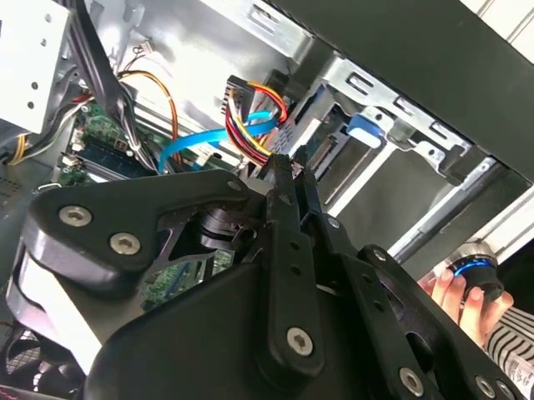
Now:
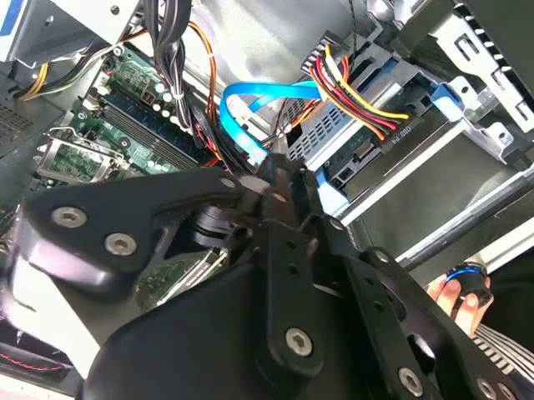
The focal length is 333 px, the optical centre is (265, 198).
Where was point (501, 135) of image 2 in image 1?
[431, 152]
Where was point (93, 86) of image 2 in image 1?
[70, 142]
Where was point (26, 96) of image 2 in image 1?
[13, 161]
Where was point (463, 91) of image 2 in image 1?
[377, 118]
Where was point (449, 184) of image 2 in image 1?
[408, 195]
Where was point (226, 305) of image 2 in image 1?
on the gripper
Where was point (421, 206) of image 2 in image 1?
[387, 219]
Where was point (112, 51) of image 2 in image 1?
[80, 109]
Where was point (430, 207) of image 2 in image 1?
[393, 220]
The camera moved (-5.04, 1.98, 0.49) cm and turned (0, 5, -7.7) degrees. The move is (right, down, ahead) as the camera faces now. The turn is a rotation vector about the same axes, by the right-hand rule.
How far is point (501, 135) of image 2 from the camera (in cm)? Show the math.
In image 1: (431, 152)
Lens distortion: small
With the camera's turn undone = (431, 152) rotated by (0, -5, 7.7) degrees = (401, 174)
Parallax in x = 401 - 501 = -100 px
Pixels from centre = 401 - 265 = 136 px
Depth = (focal length * move right - pixels from centre * move ahead) / parallax = (333 * (-5.04) - 136 * 0.49) / (-100) = (-1678.32 - 66.64) / (-100) = -1744.96 / (-100) = 17.4 cm
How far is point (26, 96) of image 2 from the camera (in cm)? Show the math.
In image 1: (13, 161)
Lens distortion: small
With the camera's turn undone = (13, 161) rotated by (0, -5, 7.7) degrees = (-28, 120)
Parallax in x = -28 - 26 = -54 px
Pixels from centre = -28 - 265 = -293 px
Depth = (focal length * move right - pixels from centre * move ahead) / parallax = (333 * (-5.04) - (-293) * 0.49) / (-54) = (-1678.32 - (-143.57)) / (-54) = -1534.75 / (-54) = 28.4 cm
